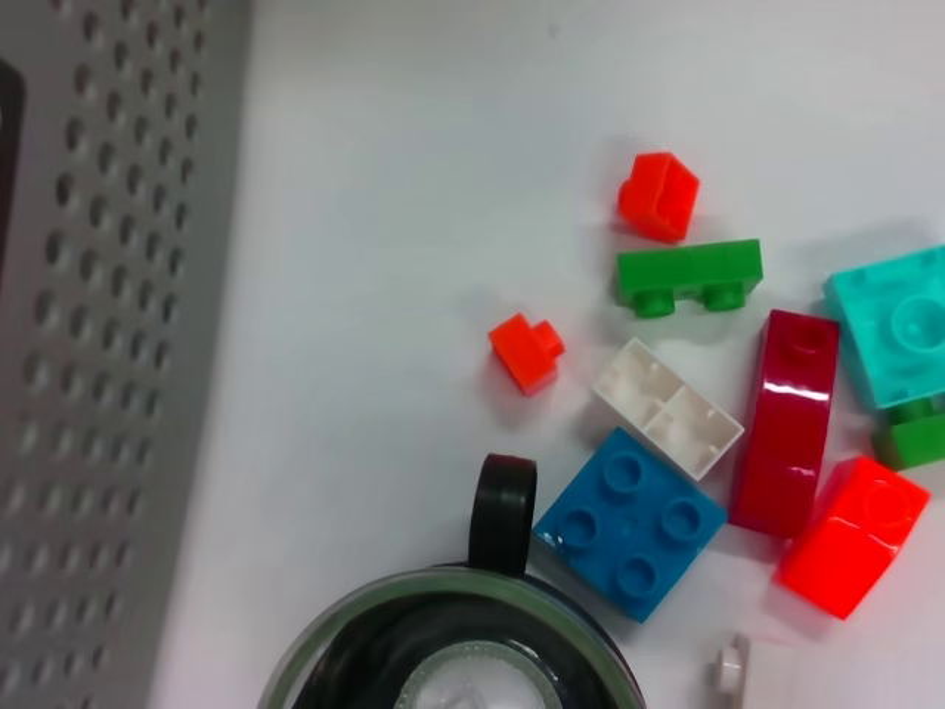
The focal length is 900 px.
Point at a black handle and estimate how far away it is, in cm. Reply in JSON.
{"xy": [499, 525], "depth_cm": 16.0}
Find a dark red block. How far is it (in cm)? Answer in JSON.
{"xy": [778, 468], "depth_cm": 19.7}
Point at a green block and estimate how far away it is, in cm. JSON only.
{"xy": [713, 273], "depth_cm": 20.2}
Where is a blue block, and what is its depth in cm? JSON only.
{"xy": [628, 525], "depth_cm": 19.8}
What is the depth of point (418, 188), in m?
0.230
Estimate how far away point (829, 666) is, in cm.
19.8
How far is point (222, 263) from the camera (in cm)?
21.9
